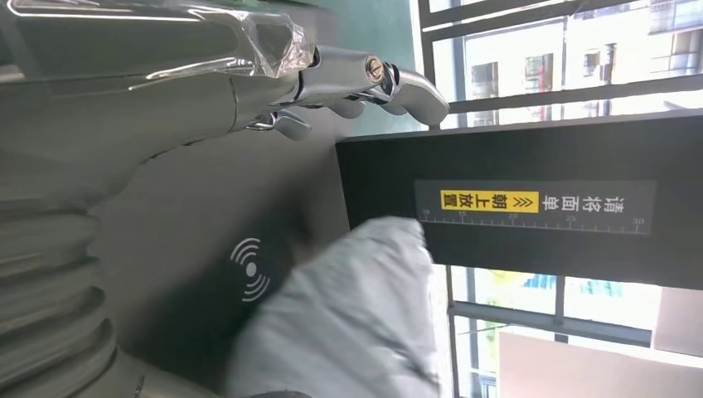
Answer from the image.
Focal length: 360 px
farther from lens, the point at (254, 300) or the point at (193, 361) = the point at (254, 300)
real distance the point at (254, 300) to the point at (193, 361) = 0.060 m
